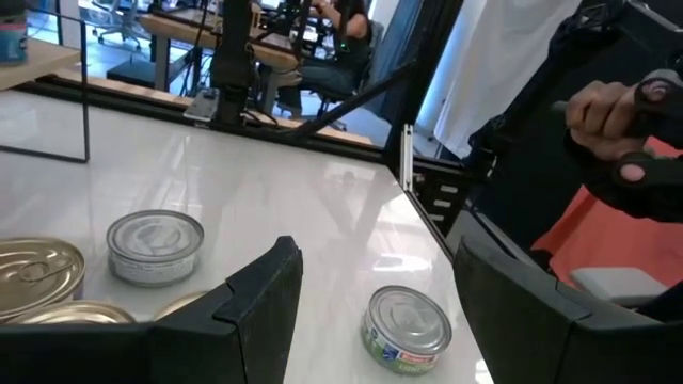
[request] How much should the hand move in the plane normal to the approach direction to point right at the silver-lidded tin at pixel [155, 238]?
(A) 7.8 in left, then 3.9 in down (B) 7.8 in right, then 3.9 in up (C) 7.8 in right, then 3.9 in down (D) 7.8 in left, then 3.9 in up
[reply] (A)
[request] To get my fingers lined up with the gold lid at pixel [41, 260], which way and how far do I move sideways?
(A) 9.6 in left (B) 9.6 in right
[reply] (A)
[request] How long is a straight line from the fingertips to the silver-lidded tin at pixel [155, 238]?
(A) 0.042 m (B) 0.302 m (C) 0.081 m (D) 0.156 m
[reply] (B)
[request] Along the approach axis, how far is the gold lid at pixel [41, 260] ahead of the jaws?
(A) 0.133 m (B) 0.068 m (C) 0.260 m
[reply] (A)
